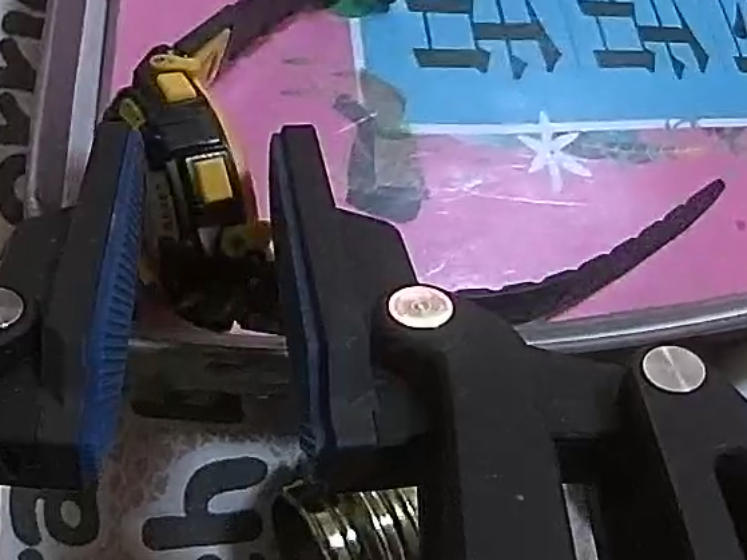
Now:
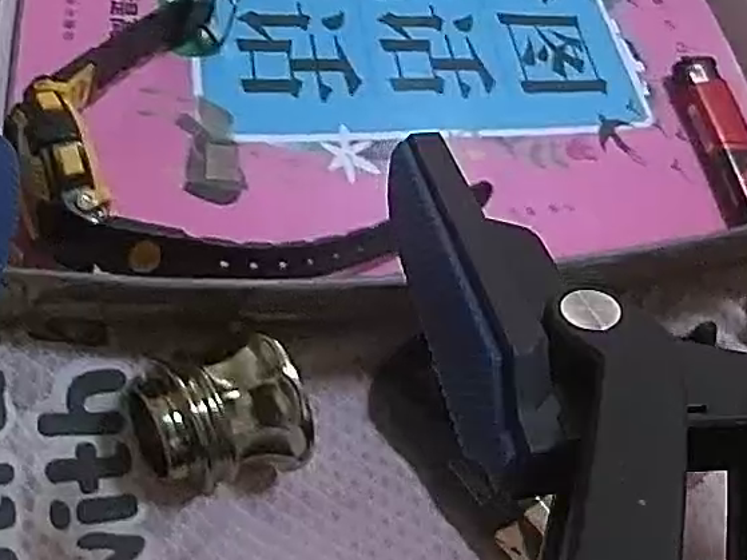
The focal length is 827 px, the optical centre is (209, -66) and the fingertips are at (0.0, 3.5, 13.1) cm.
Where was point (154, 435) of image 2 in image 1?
[312, 555]
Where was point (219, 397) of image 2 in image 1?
[408, 509]
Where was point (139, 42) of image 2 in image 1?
out of view
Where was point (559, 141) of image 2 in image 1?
out of view
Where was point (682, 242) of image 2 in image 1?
out of view
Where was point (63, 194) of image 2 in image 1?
[199, 231]
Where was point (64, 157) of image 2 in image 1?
[203, 175]
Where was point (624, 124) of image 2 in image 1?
out of view
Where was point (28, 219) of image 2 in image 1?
[147, 260]
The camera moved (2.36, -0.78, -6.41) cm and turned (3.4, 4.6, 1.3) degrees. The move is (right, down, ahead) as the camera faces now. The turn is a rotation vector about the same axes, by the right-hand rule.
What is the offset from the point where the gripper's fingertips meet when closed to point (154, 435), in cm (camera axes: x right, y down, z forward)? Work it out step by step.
Same point in image 1: (312, 555)
Lens distortion: too large to triangulate
Estimated depth: about 16.1 cm
Right of the camera: about -1.2 cm
Down from the camera: about 11.2 cm
From the fingertips = (right, down, depth) - fingertips = (-1.2, 11.2, 16.1) - (0.0, 3.5, 13.1) = (-1.2, 7.7, 3.0) cm
Between the fingers? no
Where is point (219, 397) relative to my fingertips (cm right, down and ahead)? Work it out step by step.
Same point in image 1: (408, 509)
Lens distortion: too large to triangulate
Estimated depth: about 16.2 cm
Right of the camera: about 0.2 cm
Down from the camera: about 10.2 cm
From the fingertips = (right, down, depth) - fingertips = (0.2, 10.2, 16.2) - (0.0, 3.5, 13.1) = (0.2, 6.7, 3.1) cm
Between the fingers? no
